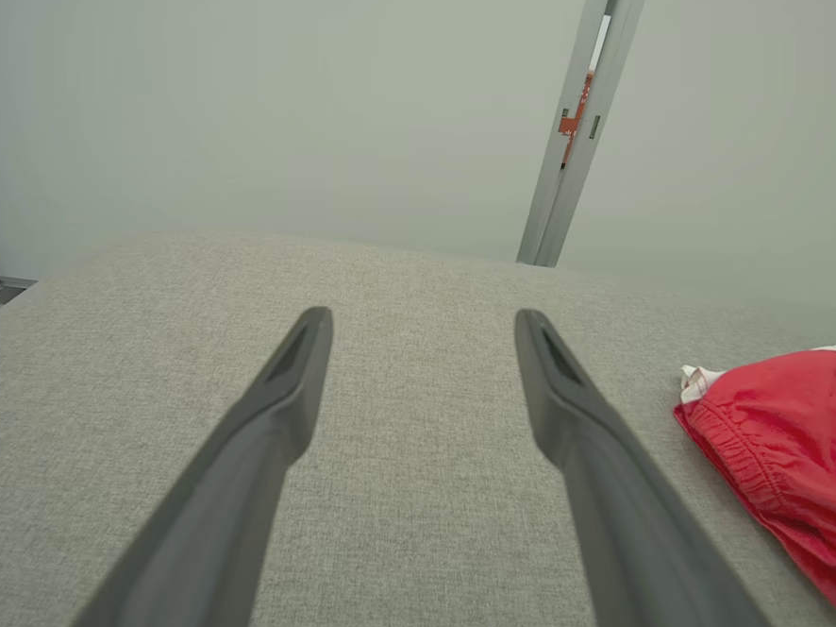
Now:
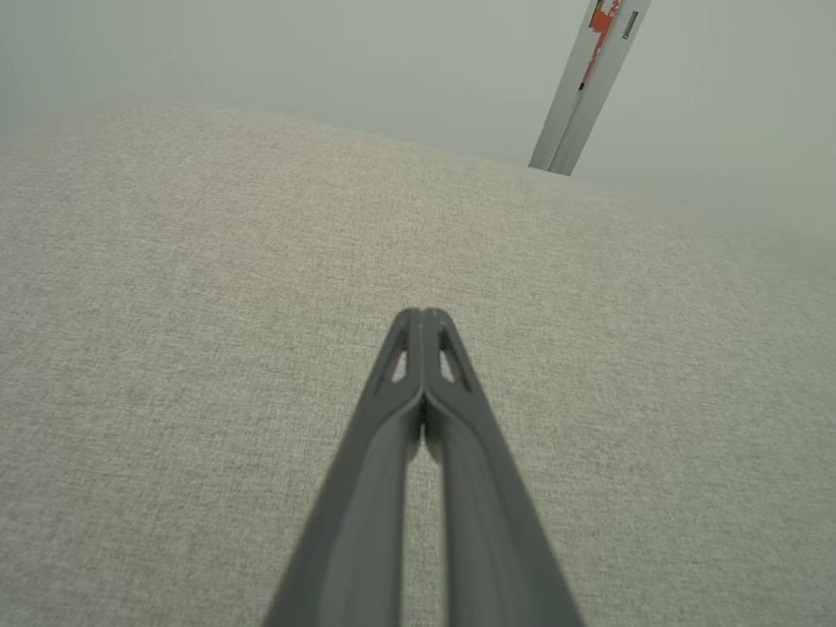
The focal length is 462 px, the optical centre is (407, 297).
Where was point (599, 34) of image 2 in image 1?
[568, 137]
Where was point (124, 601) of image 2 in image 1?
out of view
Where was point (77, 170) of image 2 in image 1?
[118, 309]
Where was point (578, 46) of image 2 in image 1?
[551, 150]
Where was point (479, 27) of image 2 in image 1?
[460, 141]
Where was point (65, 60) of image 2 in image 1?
[90, 192]
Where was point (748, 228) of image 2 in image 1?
[724, 305]
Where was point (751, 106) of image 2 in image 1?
[715, 185]
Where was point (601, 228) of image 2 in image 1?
[585, 322]
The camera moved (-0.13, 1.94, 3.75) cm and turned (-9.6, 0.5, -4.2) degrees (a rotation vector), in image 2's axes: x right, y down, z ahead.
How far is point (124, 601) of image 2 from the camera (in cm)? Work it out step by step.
In image 1: out of view, so can't triangulate
Depth by eye: about 13.4 cm
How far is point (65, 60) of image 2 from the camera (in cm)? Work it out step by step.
In image 1: (90, 192)
Lens distortion: too large to triangulate
Depth by eye: about 69.2 cm
